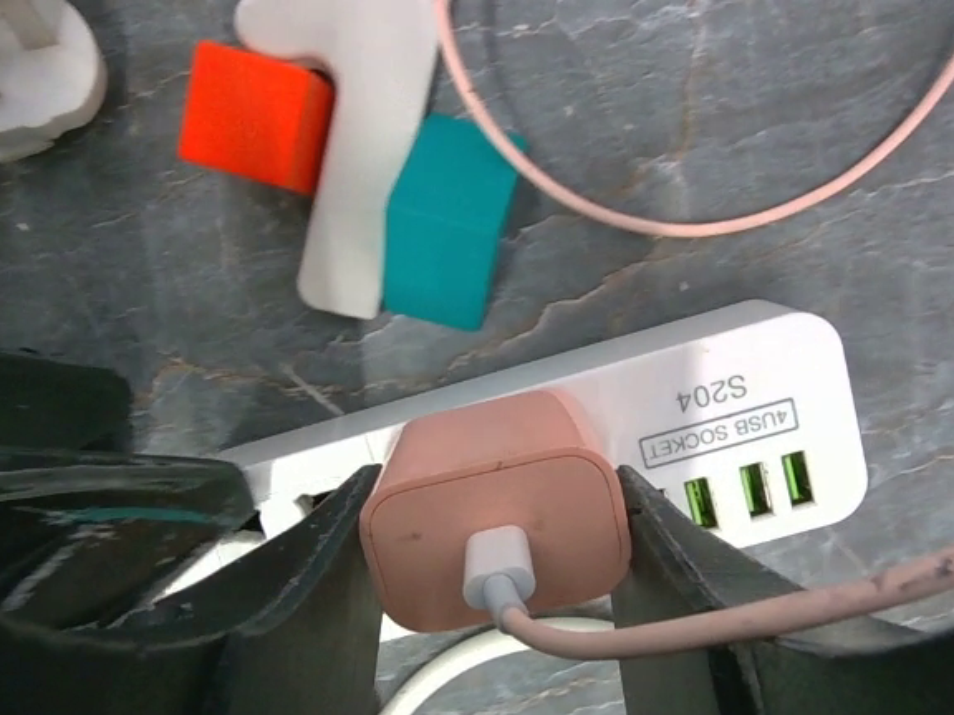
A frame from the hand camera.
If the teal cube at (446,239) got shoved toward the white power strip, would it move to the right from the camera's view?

yes

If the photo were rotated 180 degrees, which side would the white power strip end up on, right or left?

left

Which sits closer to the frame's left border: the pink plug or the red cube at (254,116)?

the red cube

